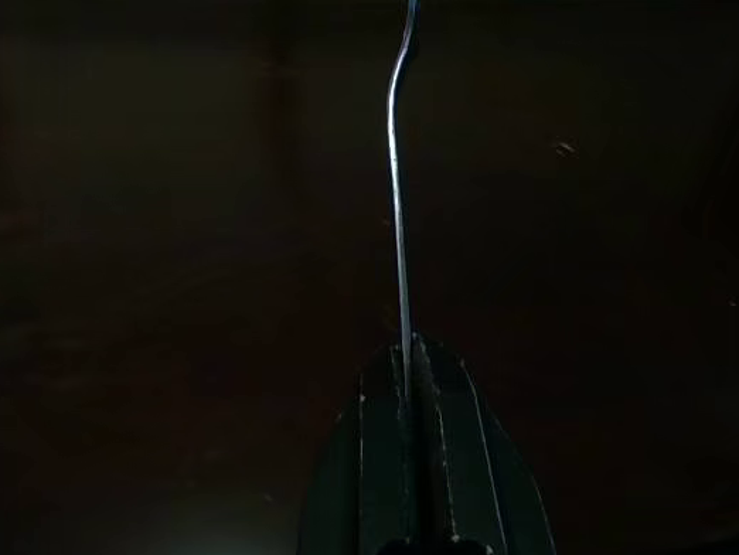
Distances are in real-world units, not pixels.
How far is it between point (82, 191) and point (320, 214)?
129mm

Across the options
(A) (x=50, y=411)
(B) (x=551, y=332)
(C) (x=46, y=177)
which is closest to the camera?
(A) (x=50, y=411)

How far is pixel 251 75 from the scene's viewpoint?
450 mm

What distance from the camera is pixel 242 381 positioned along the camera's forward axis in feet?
0.709

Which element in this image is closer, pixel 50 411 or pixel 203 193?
pixel 50 411

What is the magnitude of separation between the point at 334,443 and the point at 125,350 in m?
0.165

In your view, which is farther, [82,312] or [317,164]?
[317,164]

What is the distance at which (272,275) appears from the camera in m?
0.267

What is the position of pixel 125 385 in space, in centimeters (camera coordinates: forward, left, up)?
(20.9, 9.0, -4.0)

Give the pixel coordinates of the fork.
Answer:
[394,156]

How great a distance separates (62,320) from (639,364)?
239 mm

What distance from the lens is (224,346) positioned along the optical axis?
229mm

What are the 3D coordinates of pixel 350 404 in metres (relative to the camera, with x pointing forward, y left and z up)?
(0.091, 0.003, -0.020)

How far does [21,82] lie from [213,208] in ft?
0.709

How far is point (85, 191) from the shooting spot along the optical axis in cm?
30.8

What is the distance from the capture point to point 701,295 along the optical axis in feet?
0.937

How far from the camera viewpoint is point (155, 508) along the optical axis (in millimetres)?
173

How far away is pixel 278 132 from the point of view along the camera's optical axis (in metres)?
0.382
